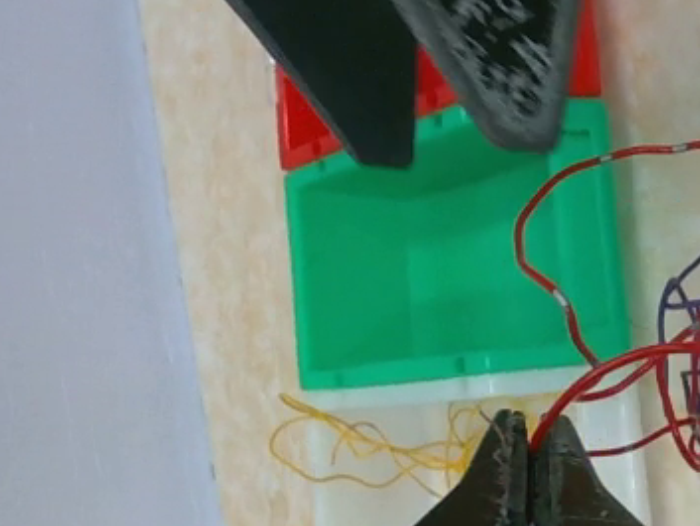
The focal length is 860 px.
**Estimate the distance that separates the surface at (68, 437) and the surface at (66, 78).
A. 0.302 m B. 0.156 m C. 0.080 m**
A.

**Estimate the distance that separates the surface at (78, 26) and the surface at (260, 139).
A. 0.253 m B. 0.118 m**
A.

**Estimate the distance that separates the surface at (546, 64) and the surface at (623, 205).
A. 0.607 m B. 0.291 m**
B.

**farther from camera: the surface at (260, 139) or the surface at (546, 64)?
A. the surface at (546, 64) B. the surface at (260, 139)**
B.

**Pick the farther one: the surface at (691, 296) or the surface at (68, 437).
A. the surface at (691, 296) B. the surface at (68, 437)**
B.

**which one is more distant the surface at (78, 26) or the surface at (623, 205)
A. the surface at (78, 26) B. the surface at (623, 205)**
A.

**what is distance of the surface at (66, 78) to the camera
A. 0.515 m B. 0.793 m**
B.

